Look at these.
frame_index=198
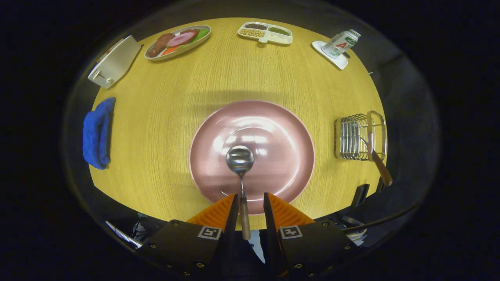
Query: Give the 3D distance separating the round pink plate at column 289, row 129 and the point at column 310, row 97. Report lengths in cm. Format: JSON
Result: {"answer_cm": 11.2}
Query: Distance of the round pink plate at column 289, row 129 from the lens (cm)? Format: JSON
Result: {"answer_cm": 21.6}
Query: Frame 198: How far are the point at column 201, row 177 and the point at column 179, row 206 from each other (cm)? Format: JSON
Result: {"answer_cm": 9.9}
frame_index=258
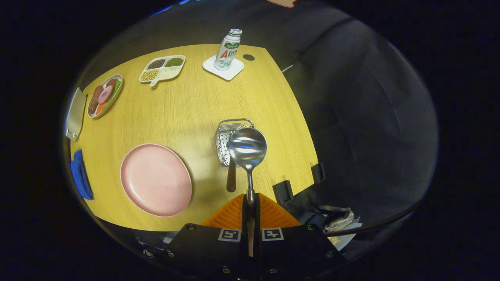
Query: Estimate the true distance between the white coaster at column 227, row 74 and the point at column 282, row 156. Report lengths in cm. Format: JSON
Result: {"answer_cm": 37.3}
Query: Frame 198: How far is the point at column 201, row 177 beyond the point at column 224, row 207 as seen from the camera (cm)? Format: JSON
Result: {"answer_cm": 8.1}
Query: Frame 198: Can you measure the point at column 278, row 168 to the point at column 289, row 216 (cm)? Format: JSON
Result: {"answer_cm": 13.1}
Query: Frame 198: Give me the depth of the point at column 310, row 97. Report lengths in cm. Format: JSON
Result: {"answer_cm": 24.3}
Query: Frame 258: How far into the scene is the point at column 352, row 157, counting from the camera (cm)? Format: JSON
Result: {"answer_cm": 56.8}
